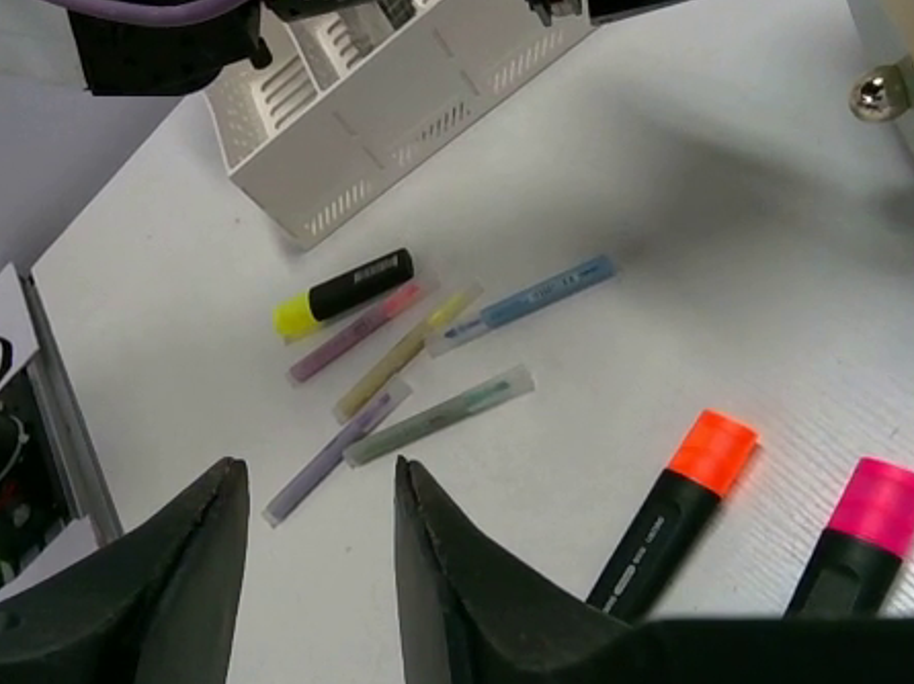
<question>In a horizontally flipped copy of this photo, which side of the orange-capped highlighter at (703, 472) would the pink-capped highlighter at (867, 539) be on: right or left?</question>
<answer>left</answer>
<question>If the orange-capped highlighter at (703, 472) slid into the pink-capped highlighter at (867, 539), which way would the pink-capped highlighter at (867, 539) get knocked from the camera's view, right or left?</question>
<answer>right</answer>
